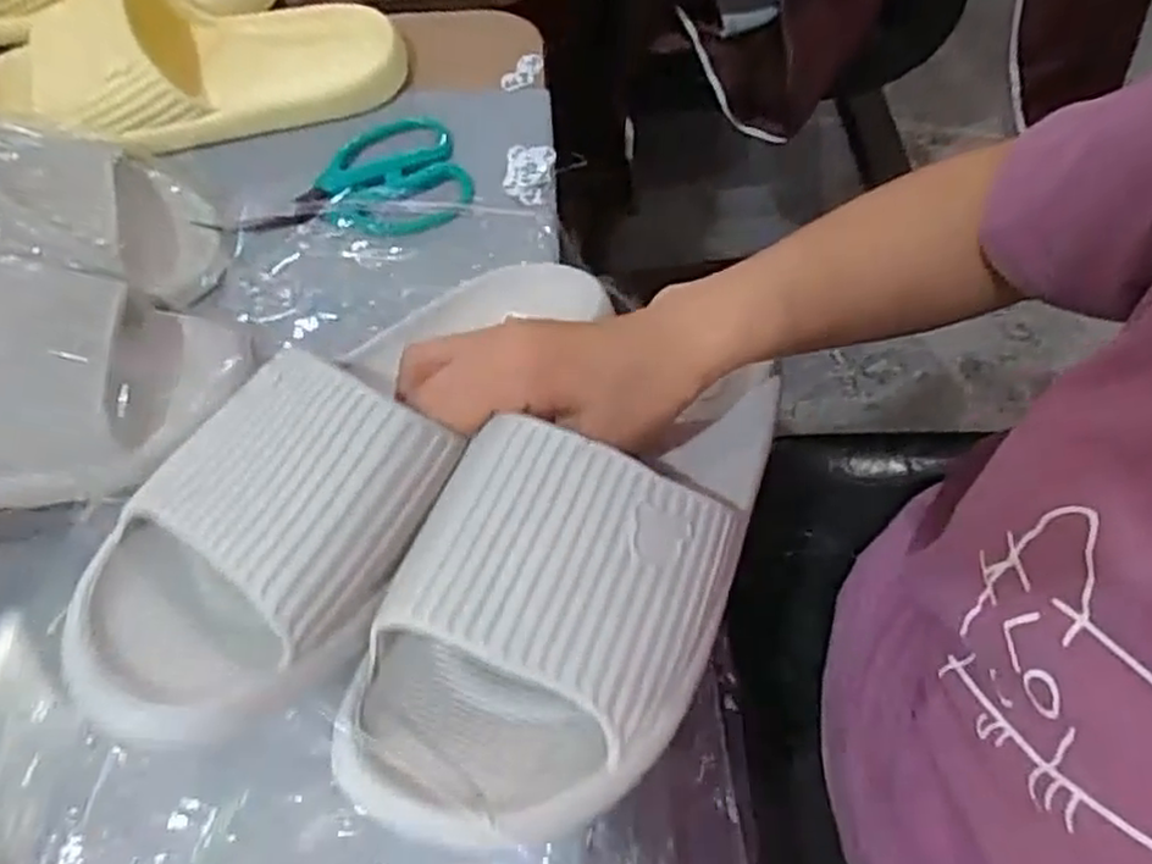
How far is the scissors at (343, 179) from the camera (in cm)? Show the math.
Edges: (226, 228), (453, 153)
Physical span across the line of sight ≈ 14.0 cm
Span in pixels = sqrt((453 - 226)^2 + (228 - 153)^2) = 239 px
Focal length ≈ 860 px
Depth = focal length * physical span / span in pixels = 860 * 14.0 / 239 = 50.4 cm
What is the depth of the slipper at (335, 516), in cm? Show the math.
Edges: (504, 267), (149, 747)
Physical span across the line of sight ≈ 24.2 cm
Span in pixels = sqrt((504 - 149)^2 + (747 - 267)^2) = 597 px
Depth = focal length * physical span / span in pixels = 860 * 24.2 / 597 = 34.9 cm
